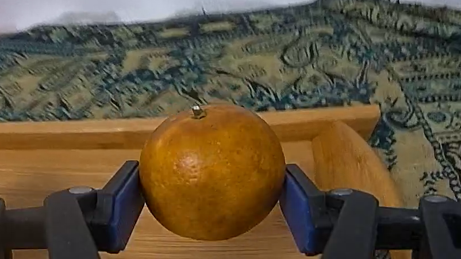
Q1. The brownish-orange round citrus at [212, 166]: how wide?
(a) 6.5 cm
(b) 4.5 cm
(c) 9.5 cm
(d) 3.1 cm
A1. (b)

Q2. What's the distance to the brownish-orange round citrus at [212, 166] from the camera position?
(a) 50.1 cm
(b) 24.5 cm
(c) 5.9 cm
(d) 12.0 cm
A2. (d)

